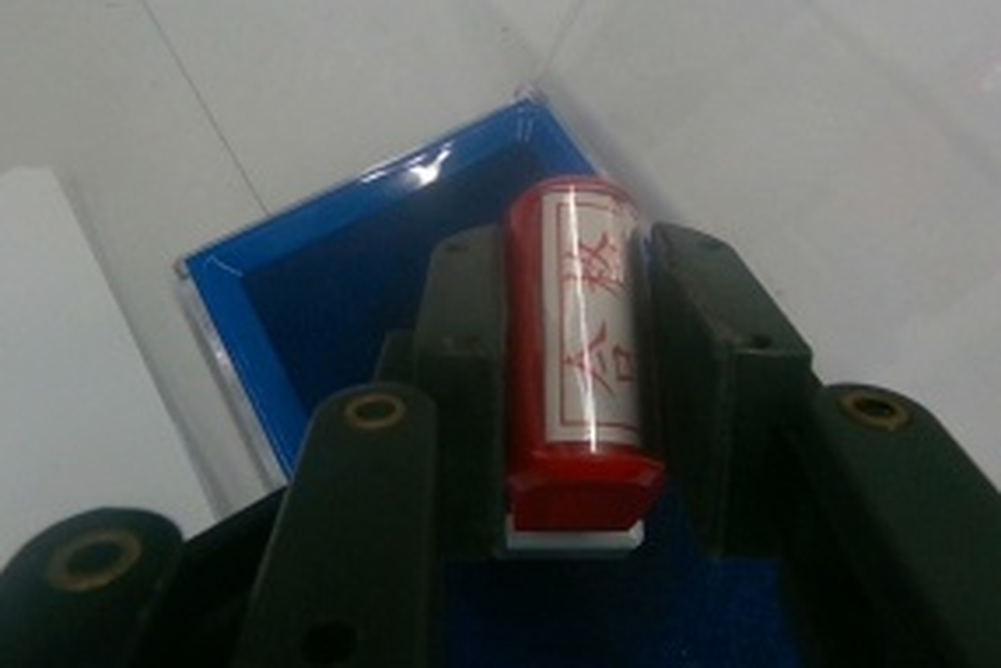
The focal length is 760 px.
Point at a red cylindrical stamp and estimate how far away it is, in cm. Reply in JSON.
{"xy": [586, 477], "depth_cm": 8.0}
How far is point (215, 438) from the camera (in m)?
0.150
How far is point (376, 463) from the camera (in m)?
0.062
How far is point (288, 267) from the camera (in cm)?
15.1
